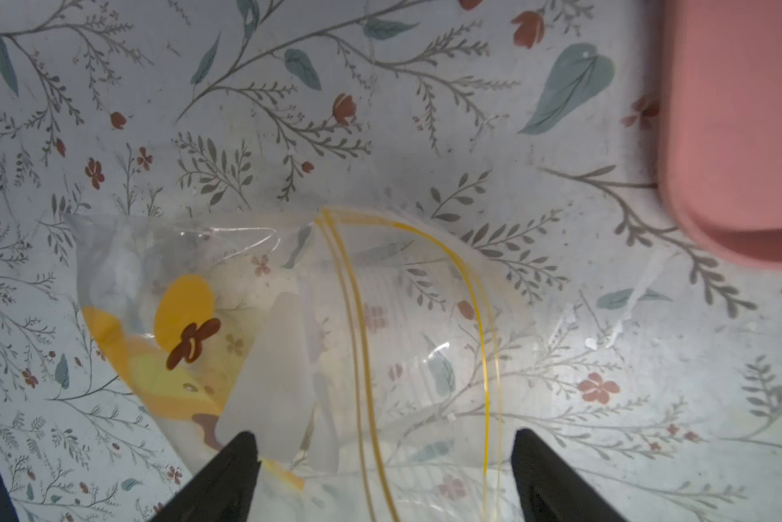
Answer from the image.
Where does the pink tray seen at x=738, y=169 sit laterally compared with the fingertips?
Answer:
From here, 11.7 cm to the right.
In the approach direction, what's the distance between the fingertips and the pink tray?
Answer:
That'd be 4.1 cm.
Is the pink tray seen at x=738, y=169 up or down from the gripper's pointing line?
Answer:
Go up.
